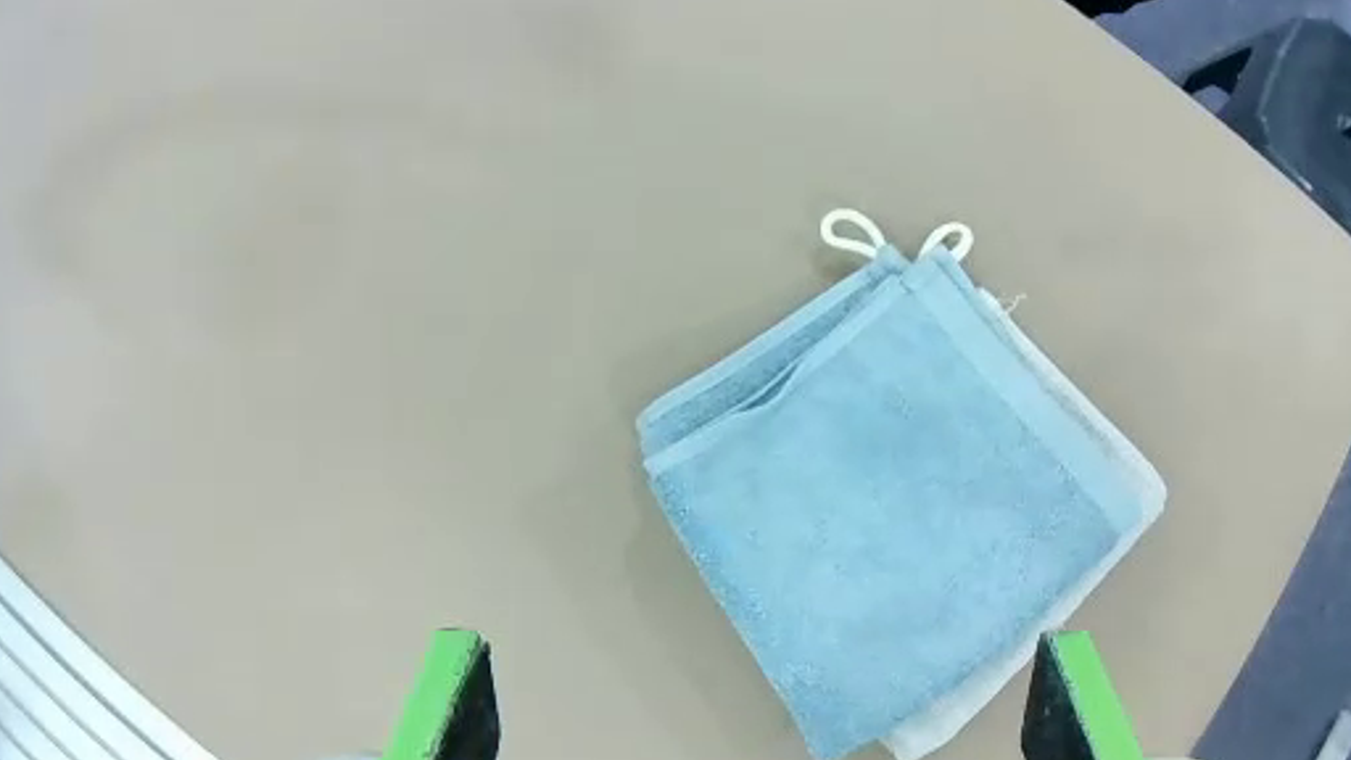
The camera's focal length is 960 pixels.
the blue towel at pixel (877, 486) real width - 18.1cm
camera-to-grey stool at pixel (1318, 104) distance - 102.9cm
the blue towel at pixel (877, 486) to the grey stool at pixel (1318, 104) straight line - 96.9cm
the blue towel at pixel (877, 486) depth estimate - 41.7cm
